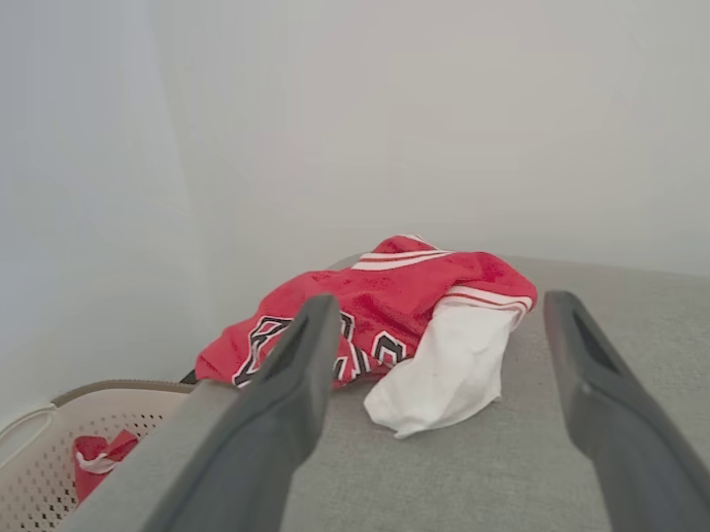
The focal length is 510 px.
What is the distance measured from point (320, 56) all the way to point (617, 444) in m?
0.655

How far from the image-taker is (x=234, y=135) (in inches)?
29.77

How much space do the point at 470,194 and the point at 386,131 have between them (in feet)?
0.457

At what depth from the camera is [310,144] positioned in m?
0.713

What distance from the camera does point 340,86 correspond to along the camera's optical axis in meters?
0.654

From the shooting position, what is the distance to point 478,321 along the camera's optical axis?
307 mm

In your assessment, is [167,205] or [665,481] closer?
[665,481]

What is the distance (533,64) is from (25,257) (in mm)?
630

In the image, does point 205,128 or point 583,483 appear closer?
point 583,483

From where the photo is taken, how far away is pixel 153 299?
83.3 centimetres

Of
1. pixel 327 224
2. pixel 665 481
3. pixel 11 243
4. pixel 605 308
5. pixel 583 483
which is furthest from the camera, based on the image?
pixel 327 224

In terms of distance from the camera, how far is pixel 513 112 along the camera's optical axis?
0.582 m

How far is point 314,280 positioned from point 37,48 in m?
0.474

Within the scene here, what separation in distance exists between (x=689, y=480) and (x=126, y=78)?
798 mm

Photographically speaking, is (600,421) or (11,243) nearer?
(600,421)

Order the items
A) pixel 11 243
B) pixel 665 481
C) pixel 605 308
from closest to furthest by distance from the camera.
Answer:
pixel 665 481, pixel 605 308, pixel 11 243

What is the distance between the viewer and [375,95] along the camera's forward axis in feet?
2.103

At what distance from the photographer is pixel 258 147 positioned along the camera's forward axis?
2.463 feet

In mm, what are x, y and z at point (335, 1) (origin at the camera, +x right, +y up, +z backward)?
(-26, 324, -604)

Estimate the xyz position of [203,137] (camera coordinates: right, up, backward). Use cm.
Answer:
(-22.0, 19.2, -78.0)

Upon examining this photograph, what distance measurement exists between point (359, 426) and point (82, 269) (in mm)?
526

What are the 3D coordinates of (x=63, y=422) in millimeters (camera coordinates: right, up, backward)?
(-351, -189, -697)

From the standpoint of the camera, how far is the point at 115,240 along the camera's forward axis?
0.755m
